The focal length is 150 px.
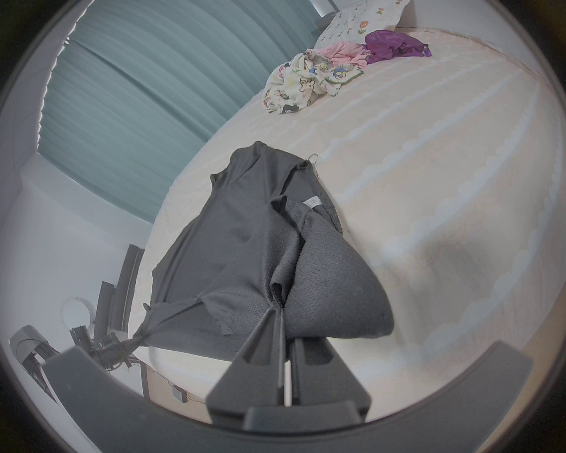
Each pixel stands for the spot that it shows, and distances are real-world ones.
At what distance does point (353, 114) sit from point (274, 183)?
0.173 meters

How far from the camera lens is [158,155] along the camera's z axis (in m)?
1.316

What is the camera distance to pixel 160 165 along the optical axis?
1.423 metres

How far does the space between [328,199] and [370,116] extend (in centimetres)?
15.8

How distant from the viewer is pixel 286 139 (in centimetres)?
27.6

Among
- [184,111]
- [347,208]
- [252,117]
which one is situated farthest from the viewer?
[184,111]

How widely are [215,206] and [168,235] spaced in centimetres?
35.9

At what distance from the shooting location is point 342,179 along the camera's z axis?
164 millimetres

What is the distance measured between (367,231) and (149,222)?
9.514ft

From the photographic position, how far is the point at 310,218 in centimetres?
12.9

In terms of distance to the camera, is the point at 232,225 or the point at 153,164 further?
the point at 153,164

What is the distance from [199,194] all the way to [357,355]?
54.7 cm

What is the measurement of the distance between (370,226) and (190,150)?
6.078 ft

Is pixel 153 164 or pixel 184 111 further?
pixel 153 164

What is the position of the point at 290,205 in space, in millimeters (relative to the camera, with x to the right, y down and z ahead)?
(8, -22, 156)

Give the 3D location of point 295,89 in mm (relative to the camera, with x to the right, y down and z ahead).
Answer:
(30, -317, 279)

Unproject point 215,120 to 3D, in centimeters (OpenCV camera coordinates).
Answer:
(-65.2, -102.9, 122.7)

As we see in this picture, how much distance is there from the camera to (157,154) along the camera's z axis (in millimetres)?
1304

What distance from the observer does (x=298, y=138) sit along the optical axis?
0.831 feet

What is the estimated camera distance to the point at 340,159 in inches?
6.98

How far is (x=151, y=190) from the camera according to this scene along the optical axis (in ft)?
5.309

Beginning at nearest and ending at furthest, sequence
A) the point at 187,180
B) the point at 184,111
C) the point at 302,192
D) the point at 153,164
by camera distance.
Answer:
the point at 302,192
the point at 187,180
the point at 184,111
the point at 153,164

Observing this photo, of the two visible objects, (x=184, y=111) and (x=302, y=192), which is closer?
(x=302, y=192)
